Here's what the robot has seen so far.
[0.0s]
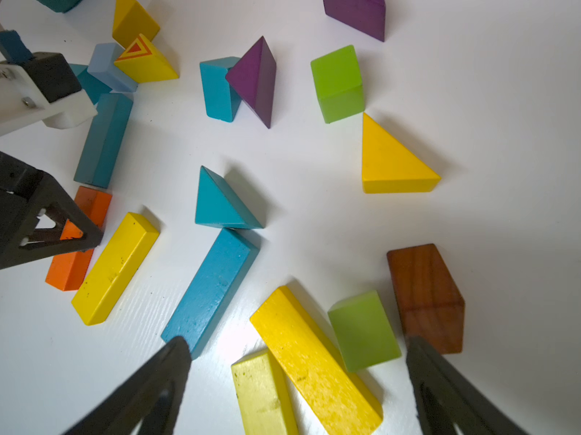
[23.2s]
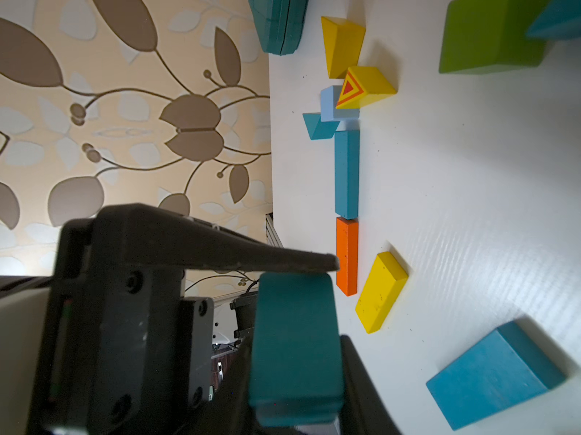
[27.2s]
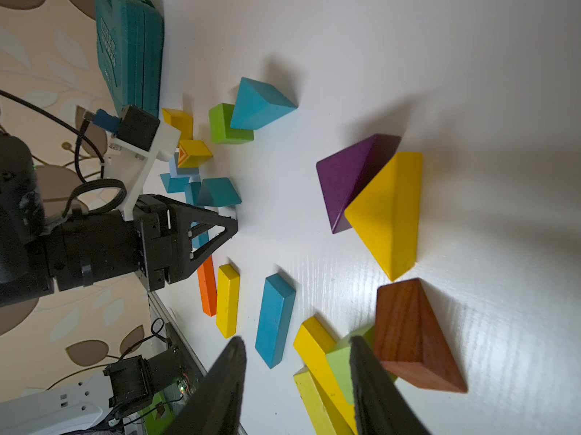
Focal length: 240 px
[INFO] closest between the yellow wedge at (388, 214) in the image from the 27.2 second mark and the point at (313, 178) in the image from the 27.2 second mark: yellow wedge at (388, 214) in the image from the 27.2 second mark
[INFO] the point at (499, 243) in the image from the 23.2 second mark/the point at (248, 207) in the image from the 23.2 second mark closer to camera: point at (499, 243) in the image from the 23.2 second mark
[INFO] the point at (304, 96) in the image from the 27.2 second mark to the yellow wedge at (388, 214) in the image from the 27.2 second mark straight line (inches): 4.1
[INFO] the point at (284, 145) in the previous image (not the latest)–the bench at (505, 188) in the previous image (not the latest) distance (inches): 13.8
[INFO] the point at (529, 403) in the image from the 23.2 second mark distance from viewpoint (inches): 5.2
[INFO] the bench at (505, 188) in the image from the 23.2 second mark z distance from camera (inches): 4.9
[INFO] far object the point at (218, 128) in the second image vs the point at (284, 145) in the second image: point at (218, 128) in the second image
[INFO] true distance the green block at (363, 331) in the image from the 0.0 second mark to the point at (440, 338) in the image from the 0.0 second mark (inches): 1.6
